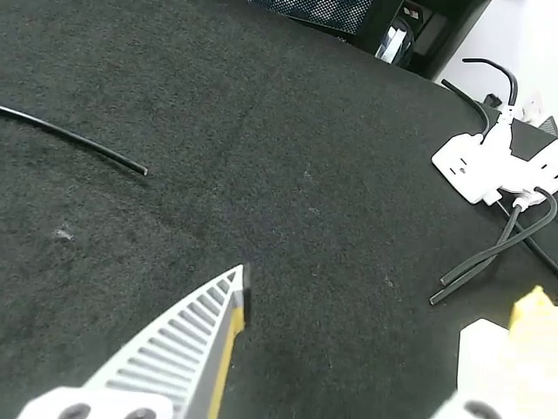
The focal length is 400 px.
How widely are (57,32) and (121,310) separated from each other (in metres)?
0.219

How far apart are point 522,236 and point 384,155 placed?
0.107 meters

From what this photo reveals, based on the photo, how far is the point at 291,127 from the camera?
0.296 meters

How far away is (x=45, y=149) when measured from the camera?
22.5 cm

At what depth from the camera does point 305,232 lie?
241mm

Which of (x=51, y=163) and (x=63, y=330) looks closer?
(x=63, y=330)

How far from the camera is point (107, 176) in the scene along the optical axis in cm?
22.5

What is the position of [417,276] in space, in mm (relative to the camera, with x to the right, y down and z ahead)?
(90, 44, 245)

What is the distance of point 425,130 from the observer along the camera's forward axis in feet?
1.121

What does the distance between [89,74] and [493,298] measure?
30.3 cm

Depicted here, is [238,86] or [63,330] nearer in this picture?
[63,330]

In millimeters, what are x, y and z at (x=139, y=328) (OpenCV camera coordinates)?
(-60, 56, 181)

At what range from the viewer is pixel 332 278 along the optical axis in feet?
0.744

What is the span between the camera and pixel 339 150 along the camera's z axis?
0.969 feet

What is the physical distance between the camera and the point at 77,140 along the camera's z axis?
0.233 meters

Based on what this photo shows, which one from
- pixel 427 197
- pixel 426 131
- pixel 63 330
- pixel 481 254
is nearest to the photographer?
pixel 63 330

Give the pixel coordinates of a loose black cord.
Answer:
(75, 138)

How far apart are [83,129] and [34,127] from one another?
0.026 meters
